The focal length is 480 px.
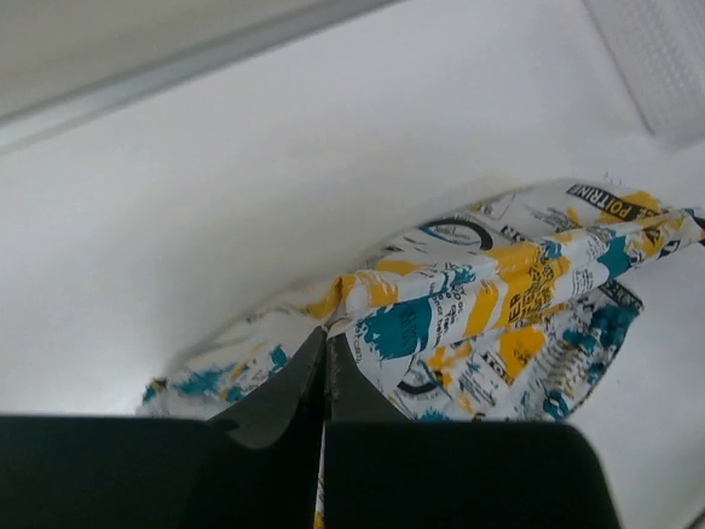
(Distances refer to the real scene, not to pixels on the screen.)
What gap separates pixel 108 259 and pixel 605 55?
62.6cm

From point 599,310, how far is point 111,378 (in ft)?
1.69

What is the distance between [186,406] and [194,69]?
0.31m

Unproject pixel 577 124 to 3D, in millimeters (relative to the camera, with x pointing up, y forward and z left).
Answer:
(171, 584, -274)

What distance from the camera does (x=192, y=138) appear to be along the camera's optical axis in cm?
44.0

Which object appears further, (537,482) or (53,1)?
(53,1)

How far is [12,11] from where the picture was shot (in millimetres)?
337

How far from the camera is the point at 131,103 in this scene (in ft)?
1.40

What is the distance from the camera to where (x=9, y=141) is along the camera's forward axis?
15.47 inches

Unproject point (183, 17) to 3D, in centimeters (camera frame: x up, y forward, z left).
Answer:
(22.4, 43.2, 15.4)

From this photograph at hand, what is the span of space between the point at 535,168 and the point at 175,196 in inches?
15.61

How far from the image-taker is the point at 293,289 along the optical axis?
1.482 feet

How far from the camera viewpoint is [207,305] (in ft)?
1.40

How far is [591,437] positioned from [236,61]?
559 mm

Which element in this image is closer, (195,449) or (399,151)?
(195,449)

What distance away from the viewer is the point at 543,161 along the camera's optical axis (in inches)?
22.10

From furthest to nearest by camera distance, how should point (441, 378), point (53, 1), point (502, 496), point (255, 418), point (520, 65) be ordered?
point (520, 65)
point (441, 378)
point (53, 1)
point (255, 418)
point (502, 496)

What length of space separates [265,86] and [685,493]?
26.67 inches

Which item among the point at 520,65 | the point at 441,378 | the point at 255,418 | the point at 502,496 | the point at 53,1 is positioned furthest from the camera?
the point at 520,65

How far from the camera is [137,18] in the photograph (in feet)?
1.33

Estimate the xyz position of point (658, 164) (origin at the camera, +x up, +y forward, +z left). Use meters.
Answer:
(0.130, 0.618, -0.396)

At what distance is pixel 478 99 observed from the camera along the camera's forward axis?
0.54 metres

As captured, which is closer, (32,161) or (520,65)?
(32,161)
